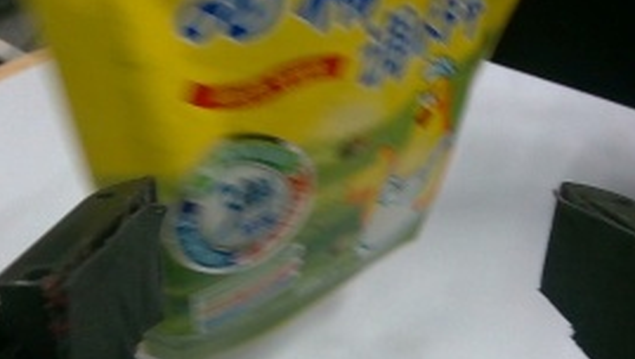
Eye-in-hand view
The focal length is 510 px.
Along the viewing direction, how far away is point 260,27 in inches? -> 5
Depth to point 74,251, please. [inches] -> 3
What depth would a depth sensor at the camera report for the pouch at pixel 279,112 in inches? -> 6
